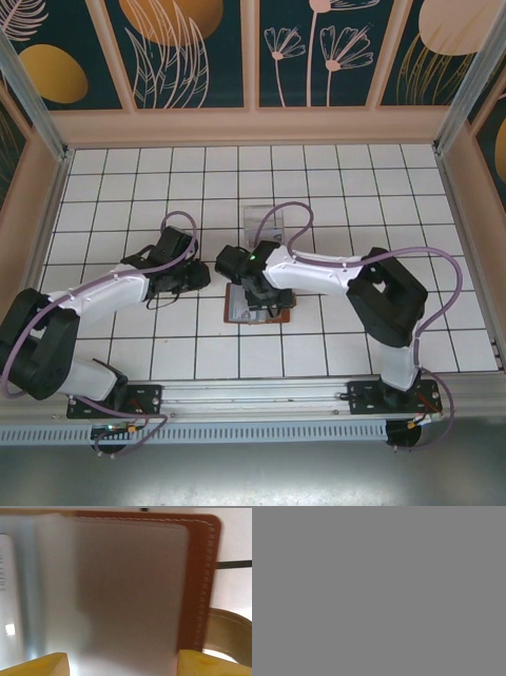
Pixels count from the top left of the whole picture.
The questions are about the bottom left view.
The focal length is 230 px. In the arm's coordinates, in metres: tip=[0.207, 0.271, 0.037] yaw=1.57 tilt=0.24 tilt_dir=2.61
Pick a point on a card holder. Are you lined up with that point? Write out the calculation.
Card holder: at (199, 583)
Going straight down, the gripper lands at: (118, 645)
Offset right in the picture ≈ 0.035 m
Offset up in the picture ≈ 0.029 m
Picture right, in the arm's axes = (cos(yaw), sin(yaw)) = (cos(1.57), sin(1.57)) = (0.001, 1.000)
Picture up, in the arm's axes = (-sin(yaw), cos(yaw)) = (-1.000, 0.001)
Move = offset right × picture right + offset up × picture up = 0.035 × (0.001, 1.000) + 0.029 × (-1.000, 0.001) = (-0.029, 0.035) m
Goal = tip + move = (0.207, 0.271) + (-0.029, 0.035) = (0.178, 0.306) m
Distance to move = √((-0.029)² + 0.035²) = 0.045 m
Lined up (within 0.02 m)? 0.045 ≥ 0.02, so no
